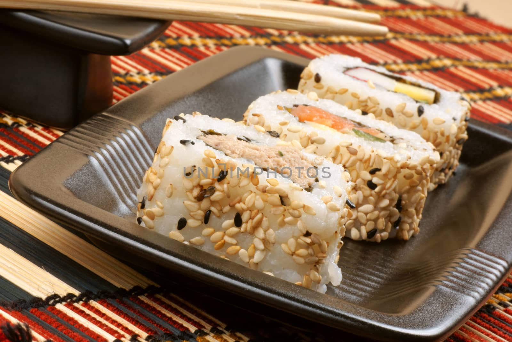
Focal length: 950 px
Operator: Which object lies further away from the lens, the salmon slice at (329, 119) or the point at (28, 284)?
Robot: It would be the salmon slice at (329, 119).
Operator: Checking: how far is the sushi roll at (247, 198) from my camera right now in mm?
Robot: Somewhere near 199 millimetres.
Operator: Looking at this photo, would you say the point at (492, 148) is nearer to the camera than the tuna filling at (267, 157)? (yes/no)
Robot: no
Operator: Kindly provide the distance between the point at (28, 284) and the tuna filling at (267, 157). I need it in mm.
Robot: About 57 millimetres.
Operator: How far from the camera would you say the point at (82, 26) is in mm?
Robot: Around 223 millimetres.
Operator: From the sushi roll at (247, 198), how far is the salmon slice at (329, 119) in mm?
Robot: Somewhere around 54 millimetres.
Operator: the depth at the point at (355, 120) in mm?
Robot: 249 millimetres from the camera.
